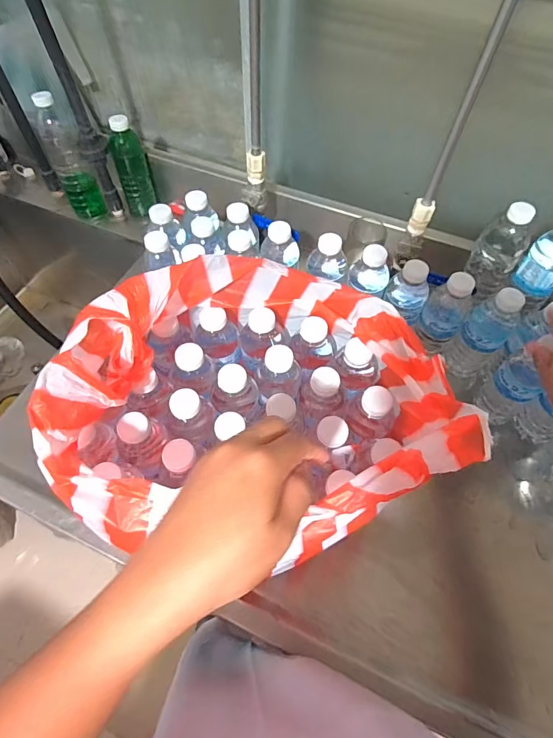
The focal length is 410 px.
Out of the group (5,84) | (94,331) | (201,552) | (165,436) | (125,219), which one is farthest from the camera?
(125,219)

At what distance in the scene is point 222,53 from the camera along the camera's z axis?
70.1 cm

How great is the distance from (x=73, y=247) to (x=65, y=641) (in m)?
1.05

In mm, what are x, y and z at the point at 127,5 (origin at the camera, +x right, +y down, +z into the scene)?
(-258, -631, 708)

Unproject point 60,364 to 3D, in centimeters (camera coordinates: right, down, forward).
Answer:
(-17.8, -0.4, 33.8)

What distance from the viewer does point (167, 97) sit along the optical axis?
815 millimetres

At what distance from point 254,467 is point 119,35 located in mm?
903

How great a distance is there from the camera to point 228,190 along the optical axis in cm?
74.3

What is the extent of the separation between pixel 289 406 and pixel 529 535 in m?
0.37

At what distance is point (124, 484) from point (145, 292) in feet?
0.65

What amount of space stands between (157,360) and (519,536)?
0.51m

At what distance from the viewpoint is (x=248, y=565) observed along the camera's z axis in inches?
8.49

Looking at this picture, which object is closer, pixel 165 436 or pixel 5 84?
pixel 165 436

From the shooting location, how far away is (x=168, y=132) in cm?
87.9

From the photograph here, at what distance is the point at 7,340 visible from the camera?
3.517ft

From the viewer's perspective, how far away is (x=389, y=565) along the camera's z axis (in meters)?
0.51

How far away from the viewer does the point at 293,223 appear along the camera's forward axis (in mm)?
750

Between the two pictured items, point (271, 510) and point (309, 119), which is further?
point (309, 119)

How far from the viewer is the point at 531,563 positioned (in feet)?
1.67

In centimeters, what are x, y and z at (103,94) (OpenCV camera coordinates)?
(-36.9, -58.6, 87.4)

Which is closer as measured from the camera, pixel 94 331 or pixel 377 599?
pixel 94 331

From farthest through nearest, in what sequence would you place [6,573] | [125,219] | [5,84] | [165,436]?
1. [6,573]
2. [125,219]
3. [5,84]
4. [165,436]

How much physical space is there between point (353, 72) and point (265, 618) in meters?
0.87
